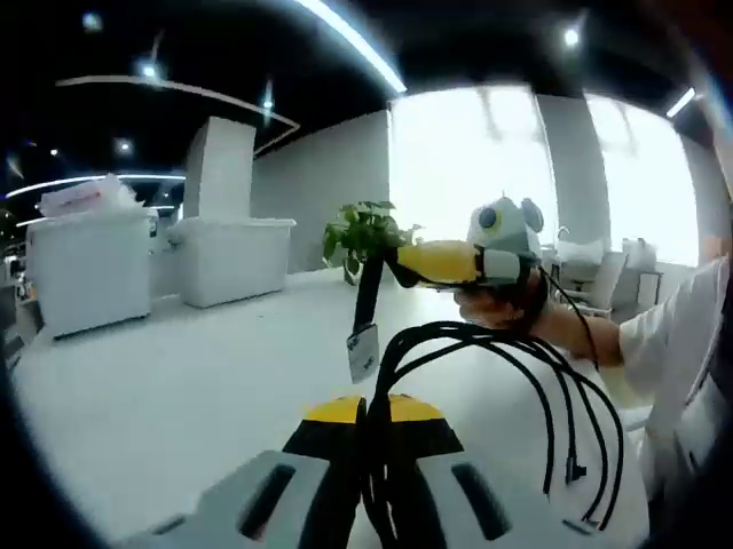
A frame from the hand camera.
Give the depth of the spot at pixel <255, 285> relative to the camera.
Answer:
Depth: 687 mm.
Length of the straight line joining the spot at pixel <282, 281> and the spot at pixel <410, 334>?
Answer:
It's about 747 mm.
For this image, determine the depth of the spot at pixel <282, 281>.
Answer:
That's 790 mm.
What's the range from the camera to the spot at pixel <339, 286>?
Answer:
Around 878 mm.
At what distance from the camera does the spot at pixel <392, 158> appear?
Answer:
The spot at pixel <392, 158> sits about 2573 mm away.
What's the distance to the spot at pixel <410, 334> from the camera position?
Answer:
Approximately 123 mm.
Camera-to-spot at pixel <455, 178> range?
Answer:
Estimated at 2288 mm.
So how far is the spot at pixel <392, 158> from the spot at pixel <325, 415>?
Answer:
roughly 2895 mm
